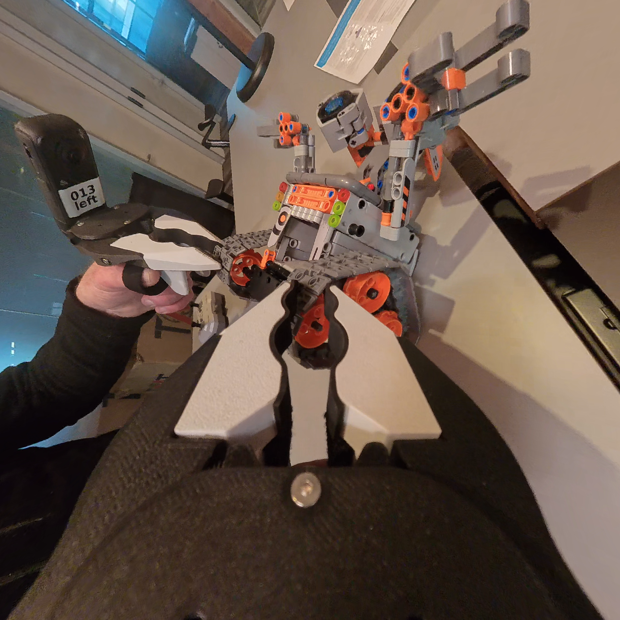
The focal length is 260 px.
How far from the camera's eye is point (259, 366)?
0.081 m

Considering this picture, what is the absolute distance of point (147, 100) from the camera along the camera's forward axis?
3179mm

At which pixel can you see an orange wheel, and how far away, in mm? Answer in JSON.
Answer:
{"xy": [313, 324], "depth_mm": 151}

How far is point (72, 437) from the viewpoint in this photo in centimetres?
194.4

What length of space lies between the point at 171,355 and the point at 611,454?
2.410 meters

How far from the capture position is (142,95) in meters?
3.169

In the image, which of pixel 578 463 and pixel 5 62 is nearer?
pixel 578 463

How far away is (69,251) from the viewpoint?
2634 millimetres

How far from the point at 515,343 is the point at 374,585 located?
18.2 centimetres

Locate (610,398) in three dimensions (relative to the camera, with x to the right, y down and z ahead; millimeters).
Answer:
(158, 47, 137)

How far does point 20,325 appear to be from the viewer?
2279 millimetres

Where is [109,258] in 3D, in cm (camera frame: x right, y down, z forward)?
(-17.3, -4.4, 22.5)

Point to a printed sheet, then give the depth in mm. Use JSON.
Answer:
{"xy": [362, 36], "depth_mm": 582}

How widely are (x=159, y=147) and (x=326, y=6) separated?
10.364ft

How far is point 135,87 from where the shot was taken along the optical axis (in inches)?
129.49

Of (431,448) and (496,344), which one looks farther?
(496,344)

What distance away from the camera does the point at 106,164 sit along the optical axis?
259.6 centimetres

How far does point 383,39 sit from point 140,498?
778mm

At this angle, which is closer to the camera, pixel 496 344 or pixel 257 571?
pixel 257 571
